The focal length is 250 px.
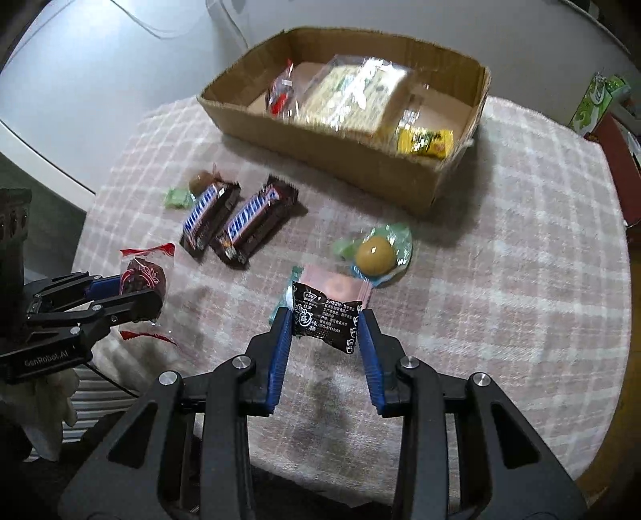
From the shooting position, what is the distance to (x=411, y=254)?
0.557 feet

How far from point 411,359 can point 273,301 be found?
121 mm

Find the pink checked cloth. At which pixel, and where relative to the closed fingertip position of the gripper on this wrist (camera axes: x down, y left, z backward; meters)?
[501, 260], offset (-0.031, -0.135, -0.022)

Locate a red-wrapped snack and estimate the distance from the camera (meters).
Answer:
[281, 94], 0.194 meters

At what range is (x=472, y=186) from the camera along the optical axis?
17.5 cm

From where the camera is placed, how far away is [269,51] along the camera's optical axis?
0.771 feet

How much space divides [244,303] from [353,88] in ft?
0.682

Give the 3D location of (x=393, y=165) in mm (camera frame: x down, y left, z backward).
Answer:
(-52, -42, -134)

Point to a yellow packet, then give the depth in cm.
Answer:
[425,140], 17.9 cm

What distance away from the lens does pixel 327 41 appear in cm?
22.3

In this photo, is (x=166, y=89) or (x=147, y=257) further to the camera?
(x=166, y=89)

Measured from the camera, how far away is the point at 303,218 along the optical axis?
0.648 feet

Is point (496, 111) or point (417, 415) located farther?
point (496, 111)

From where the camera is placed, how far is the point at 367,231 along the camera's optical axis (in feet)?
0.599

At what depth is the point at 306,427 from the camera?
0.142 metres

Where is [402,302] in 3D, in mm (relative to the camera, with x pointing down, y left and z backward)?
(33, -54, -159)

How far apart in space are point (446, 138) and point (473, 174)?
0.039 metres

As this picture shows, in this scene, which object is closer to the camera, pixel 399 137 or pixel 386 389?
pixel 386 389

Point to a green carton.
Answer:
(593,104)

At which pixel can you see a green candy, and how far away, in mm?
(178,198), 236 mm

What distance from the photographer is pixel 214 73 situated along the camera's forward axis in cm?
53.6

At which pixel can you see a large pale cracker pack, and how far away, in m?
(353, 96), 0.182 m

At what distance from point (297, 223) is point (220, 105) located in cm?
13.2
